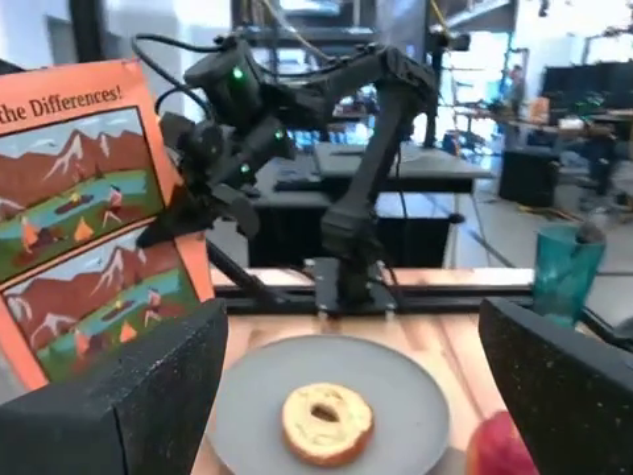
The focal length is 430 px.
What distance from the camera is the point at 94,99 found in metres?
0.34

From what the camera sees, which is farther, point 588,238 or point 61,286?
point 588,238

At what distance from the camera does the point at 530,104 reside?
507.9 centimetres

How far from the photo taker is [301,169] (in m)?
1.31

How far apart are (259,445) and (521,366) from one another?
40.2cm

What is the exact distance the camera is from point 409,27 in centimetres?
109.2

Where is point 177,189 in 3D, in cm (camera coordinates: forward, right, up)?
(41.7, -13.6, 4.7)

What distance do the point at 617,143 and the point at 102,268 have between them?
505.9 cm

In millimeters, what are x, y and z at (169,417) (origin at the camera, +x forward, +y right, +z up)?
(73, -25, -31)

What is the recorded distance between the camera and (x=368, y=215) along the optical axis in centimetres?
65.4

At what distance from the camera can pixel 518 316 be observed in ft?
0.30

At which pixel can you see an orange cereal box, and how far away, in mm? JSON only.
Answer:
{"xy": [73, 217], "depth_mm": 347}

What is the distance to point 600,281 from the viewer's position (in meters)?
2.89

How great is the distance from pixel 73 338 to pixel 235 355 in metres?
0.26

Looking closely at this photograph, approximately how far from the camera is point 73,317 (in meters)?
0.35

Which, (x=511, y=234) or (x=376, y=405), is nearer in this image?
(x=376, y=405)

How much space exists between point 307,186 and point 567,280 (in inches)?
28.58

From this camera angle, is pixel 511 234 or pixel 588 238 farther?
pixel 511 234
